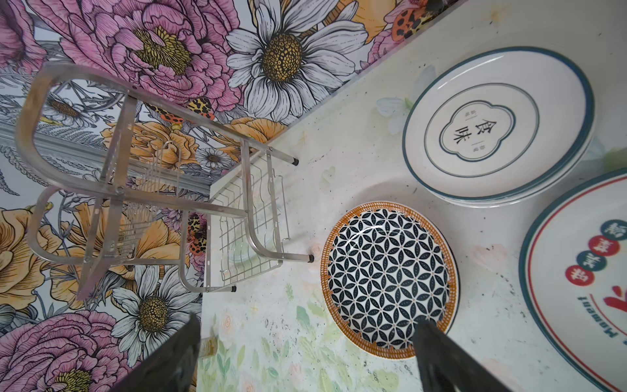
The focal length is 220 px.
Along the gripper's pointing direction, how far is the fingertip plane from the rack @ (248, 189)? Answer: approximately 31.7 cm
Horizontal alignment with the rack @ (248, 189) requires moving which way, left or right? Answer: left
